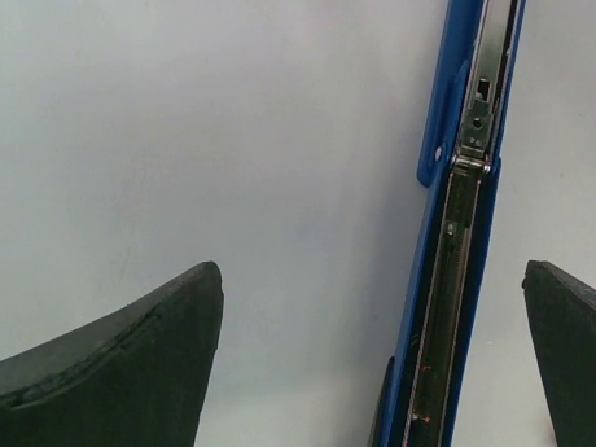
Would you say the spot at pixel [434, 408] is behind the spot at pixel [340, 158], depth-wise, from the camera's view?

no

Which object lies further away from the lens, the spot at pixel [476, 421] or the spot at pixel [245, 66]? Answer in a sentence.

Of the spot at pixel [476, 421] and the spot at pixel [245, 66], the one with the larger depth is the spot at pixel [245, 66].

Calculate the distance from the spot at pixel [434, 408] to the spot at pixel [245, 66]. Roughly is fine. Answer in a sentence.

The segment joining the spot at pixel [434, 408] and the spot at pixel [245, 66] has a length of 16 cm.

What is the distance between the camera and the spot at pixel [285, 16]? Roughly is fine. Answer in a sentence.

Along the camera's viewing axis, the spot at pixel [285, 16] is 25 cm out.

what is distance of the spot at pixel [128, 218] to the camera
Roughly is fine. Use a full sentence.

The distance between the camera and the spot at pixel [128, 218] comes out to 23 cm.

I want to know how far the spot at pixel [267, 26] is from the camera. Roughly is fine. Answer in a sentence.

Seen from the camera, the spot at pixel [267, 26] lies at a depth of 25 cm.

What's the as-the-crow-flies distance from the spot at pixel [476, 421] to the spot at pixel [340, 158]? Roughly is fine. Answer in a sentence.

From the spot at pixel [476, 421] to the spot at pixel [340, 158] it is 12 cm.

